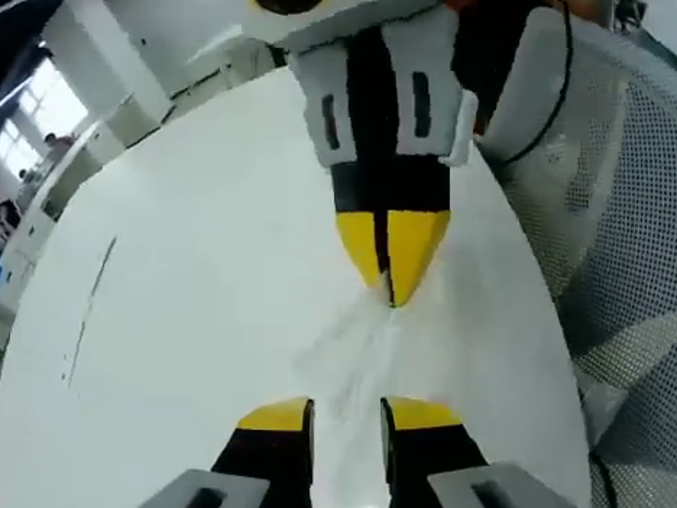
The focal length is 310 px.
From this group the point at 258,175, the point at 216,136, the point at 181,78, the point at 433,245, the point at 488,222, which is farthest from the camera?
the point at 181,78

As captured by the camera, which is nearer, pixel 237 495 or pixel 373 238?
pixel 237 495

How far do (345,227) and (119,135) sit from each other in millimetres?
3924

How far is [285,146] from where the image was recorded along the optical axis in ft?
1.330

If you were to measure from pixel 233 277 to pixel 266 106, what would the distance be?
1.231 ft

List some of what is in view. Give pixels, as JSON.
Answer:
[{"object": "clear plastic bag", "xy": [363, 343]}]

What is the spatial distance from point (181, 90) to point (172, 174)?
186.31 inches

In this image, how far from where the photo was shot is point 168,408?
0.746ft

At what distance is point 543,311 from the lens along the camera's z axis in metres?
0.182

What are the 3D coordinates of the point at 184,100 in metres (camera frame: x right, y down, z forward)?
(-2.308, -2.298, 3.757)

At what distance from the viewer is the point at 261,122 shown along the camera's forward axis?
0.484 metres

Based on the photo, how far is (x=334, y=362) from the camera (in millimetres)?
214

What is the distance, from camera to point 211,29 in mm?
3212

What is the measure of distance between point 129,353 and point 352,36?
1.206 feet

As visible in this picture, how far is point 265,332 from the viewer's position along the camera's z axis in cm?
24.7

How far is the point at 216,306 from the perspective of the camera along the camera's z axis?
28.1cm

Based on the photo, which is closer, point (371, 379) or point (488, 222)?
point (371, 379)

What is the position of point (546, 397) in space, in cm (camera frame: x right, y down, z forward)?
(13.5, 9.3, 14.9)
